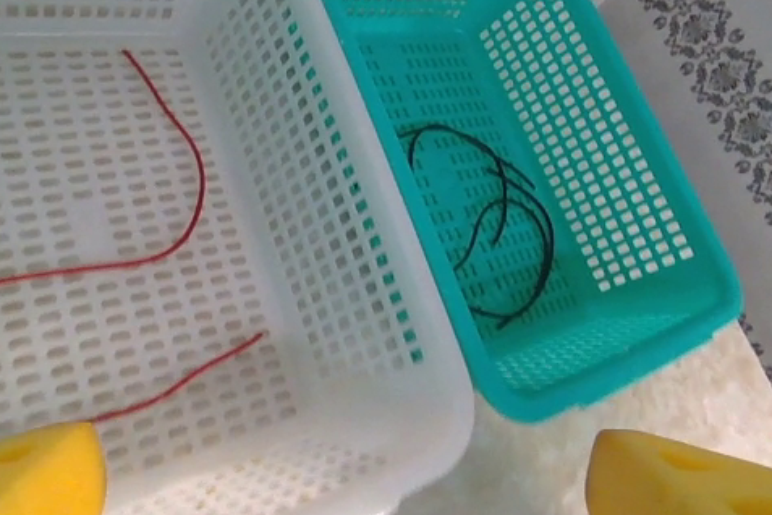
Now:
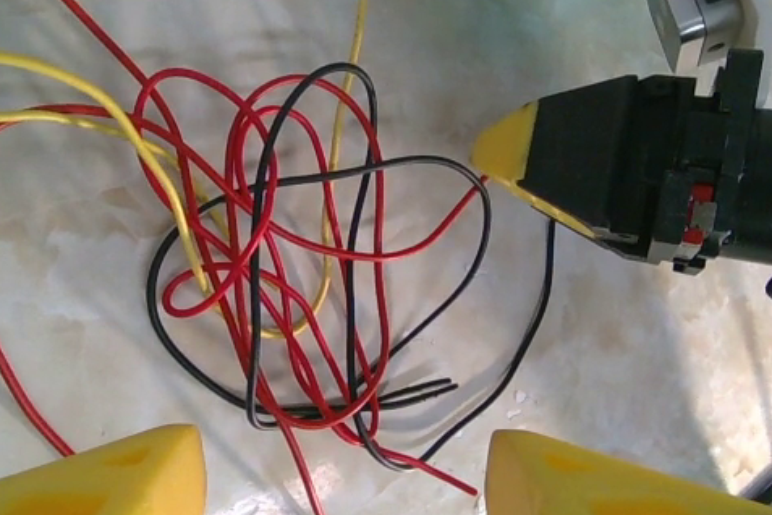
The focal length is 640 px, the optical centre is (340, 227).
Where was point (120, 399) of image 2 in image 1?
out of view
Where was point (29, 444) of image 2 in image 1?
out of view
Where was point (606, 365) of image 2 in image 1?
out of view
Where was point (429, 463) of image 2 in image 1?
out of view
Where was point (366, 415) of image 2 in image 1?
out of view
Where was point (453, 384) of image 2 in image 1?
out of view
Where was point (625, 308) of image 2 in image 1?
out of view
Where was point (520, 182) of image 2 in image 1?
out of view
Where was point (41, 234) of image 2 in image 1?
out of view
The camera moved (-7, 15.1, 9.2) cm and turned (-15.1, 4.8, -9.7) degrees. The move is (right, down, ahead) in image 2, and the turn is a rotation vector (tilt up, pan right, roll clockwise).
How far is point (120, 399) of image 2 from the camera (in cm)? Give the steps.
In image 1: out of view, so can't triangulate
Depth ≈ 21.9 cm
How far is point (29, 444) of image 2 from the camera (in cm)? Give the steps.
In image 1: out of view, so can't triangulate
Depth ≈ 20.2 cm
